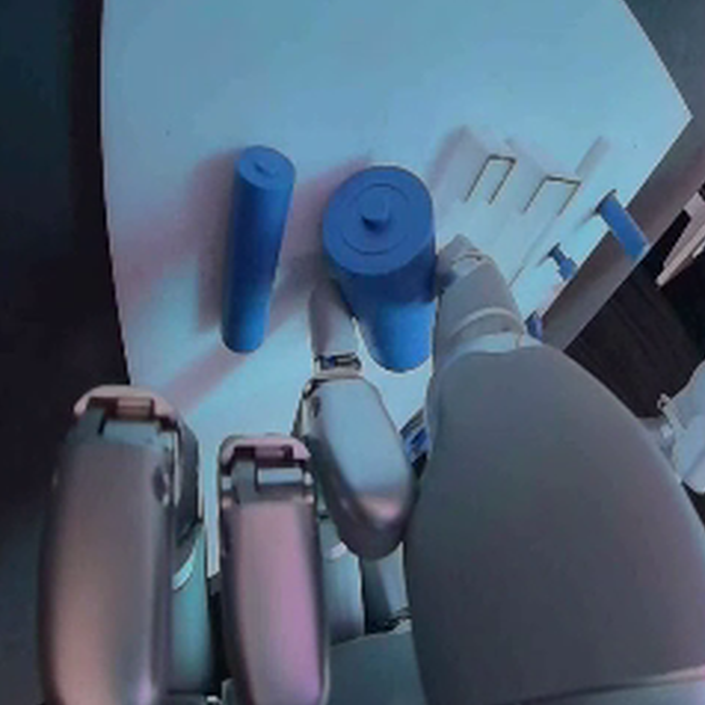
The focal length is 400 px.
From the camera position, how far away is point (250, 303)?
109mm

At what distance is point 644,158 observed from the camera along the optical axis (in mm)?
237

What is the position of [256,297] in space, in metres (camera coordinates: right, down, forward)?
(-0.026, -0.012, 0.108)

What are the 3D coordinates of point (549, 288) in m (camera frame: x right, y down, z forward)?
(0.172, -0.048, 0.323)

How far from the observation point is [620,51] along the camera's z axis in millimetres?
135

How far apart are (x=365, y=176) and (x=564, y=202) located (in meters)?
0.110

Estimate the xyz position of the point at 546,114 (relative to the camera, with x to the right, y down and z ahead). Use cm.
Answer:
(7.7, -8.2, 14.3)

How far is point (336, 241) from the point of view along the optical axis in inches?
4.41

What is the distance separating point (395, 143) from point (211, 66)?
0.199 ft

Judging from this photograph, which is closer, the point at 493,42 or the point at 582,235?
the point at 493,42

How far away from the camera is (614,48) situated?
5.17 inches

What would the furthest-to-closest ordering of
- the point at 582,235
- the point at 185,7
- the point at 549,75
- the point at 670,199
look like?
the point at 670,199 > the point at 582,235 > the point at 549,75 > the point at 185,7

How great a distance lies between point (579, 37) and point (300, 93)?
0.361 ft

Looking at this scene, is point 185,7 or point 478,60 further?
point 478,60

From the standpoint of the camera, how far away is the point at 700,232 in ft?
3.981

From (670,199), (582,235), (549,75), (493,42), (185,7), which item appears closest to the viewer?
(185,7)

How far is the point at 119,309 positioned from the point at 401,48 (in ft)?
0.301

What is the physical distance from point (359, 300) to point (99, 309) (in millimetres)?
74

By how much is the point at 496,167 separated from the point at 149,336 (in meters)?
0.122

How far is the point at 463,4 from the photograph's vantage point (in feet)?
0.298

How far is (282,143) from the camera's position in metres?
0.097

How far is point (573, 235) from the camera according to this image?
24.9cm
